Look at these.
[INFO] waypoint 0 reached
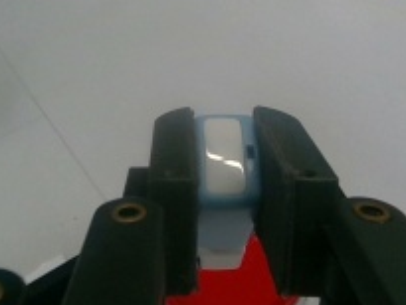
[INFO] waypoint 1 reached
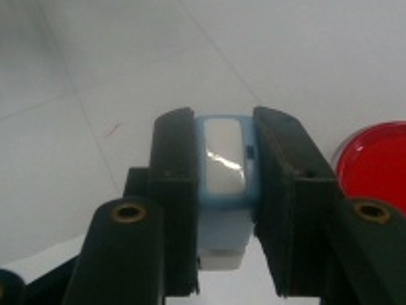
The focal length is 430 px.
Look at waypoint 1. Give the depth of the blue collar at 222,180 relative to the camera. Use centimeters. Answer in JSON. {"answer_cm": 8.1}
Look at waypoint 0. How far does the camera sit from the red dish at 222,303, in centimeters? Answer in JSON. {"answer_cm": 18.6}
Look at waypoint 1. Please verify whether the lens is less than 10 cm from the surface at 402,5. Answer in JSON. {"answer": false}
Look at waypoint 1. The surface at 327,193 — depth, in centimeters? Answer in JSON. {"answer_cm": 6.8}
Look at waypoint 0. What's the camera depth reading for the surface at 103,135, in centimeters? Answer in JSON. {"answer_cm": 26.4}
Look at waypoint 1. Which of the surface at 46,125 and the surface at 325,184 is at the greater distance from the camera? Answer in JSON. {"answer": "surface at 46,125"}
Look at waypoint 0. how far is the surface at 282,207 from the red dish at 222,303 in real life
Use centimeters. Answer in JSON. {"answer_cm": 12.1}
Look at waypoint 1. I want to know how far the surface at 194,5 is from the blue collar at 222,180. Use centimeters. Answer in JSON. {"answer_cm": 24.5}
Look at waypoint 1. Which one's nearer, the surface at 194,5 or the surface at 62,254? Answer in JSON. {"answer": "surface at 62,254"}
